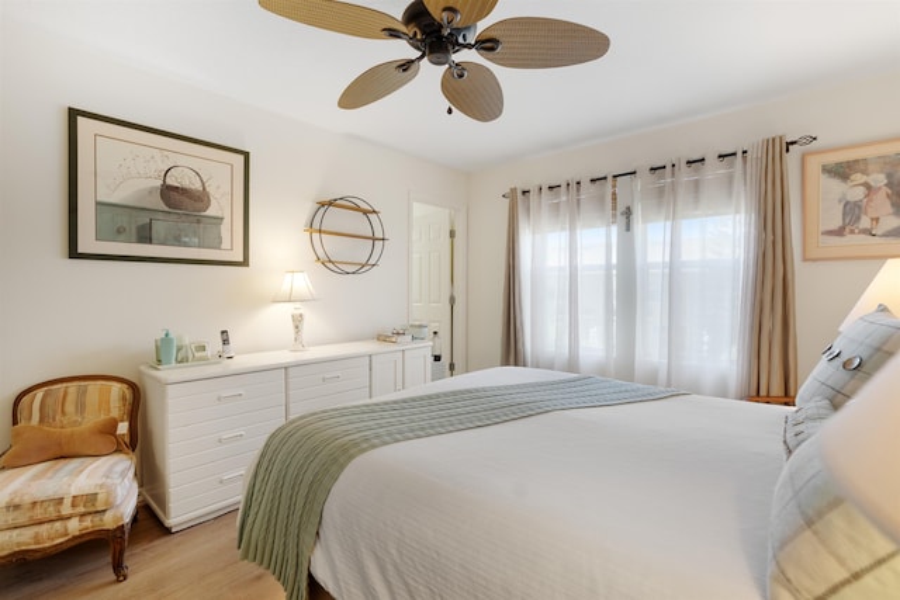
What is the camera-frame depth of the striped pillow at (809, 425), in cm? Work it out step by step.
Edge pixels: (784, 444), (830, 401)
Actual size across the line of sight: about 18.7 cm
Size in the image = sqrt((830 - 784)^2 + (444 - 401)^2) = 63 px
Focal length: about 410 px
Depth = focal length * actual size / size in the image = 410 * 18.7 / 63 = 121.7 cm
